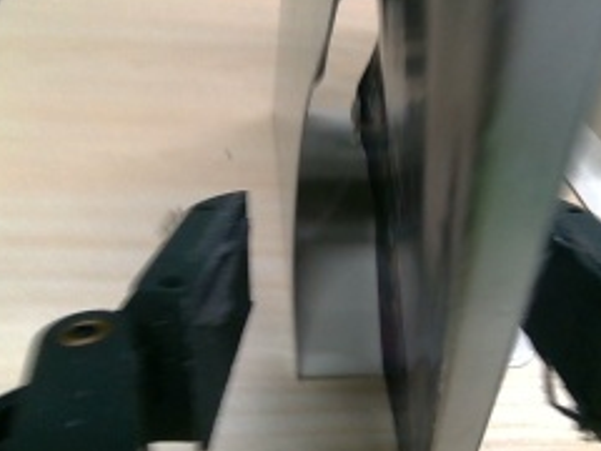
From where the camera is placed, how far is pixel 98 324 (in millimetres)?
71

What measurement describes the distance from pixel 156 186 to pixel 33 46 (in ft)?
0.394

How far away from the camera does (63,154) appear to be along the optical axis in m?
0.227

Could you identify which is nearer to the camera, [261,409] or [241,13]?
[261,409]

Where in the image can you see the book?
[457, 159]

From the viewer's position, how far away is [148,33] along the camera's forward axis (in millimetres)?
295

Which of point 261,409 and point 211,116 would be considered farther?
point 211,116

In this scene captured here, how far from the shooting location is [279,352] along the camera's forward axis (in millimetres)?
176

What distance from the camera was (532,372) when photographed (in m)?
0.179

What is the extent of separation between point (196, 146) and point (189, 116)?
0.84 inches

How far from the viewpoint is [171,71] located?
0.273 meters

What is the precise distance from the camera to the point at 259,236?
207 mm

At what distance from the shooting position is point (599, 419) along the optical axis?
0.255 feet

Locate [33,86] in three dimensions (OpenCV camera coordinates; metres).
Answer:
(-0.122, -0.064, 0.255)

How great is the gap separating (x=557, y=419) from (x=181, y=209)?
151 millimetres

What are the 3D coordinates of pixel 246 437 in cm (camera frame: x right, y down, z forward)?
(-1.5, 6.0, 15.8)

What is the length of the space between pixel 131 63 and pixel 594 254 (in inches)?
9.76

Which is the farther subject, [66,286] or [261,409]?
[66,286]
